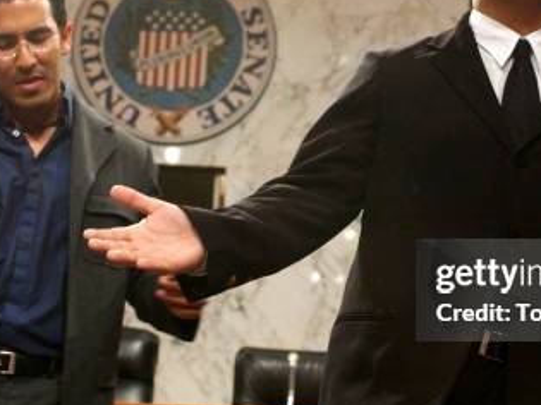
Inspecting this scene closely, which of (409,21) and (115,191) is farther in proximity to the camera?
(409,21)

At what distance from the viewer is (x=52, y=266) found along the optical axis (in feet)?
7.79

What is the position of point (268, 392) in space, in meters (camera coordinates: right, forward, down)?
(-0.01, 4.29, 0.72)

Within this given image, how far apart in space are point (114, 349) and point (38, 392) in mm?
186

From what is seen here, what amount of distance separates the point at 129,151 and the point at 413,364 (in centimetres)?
108

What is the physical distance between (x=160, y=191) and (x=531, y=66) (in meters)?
1.11

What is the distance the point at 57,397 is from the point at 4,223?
0.39 m

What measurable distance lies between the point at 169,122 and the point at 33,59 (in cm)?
356

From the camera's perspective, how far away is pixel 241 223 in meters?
1.66

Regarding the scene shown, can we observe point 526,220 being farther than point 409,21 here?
No

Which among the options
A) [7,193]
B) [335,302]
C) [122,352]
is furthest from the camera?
[335,302]

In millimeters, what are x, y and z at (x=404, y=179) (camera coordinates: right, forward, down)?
(209, 1754, -36)

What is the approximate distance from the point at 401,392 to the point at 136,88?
183 inches

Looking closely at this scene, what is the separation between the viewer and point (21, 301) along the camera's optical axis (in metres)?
2.34

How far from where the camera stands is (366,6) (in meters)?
6.03

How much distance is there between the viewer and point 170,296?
213 cm

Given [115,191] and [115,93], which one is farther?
[115,93]

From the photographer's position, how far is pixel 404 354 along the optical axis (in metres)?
1.66

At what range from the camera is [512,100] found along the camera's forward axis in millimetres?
1784

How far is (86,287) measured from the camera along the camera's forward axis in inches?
92.1

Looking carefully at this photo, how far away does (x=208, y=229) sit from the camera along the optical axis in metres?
1.63

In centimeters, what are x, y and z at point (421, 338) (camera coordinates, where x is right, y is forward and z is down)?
(22, 166, 20)

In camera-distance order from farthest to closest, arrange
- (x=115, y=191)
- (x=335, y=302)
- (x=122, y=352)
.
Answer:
(x=335, y=302)
(x=122, y=352)
(x=115, y=191)
